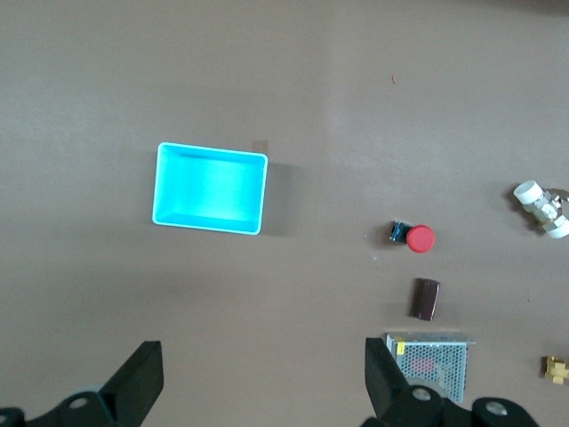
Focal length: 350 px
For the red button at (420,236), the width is 3.9 centimeters.
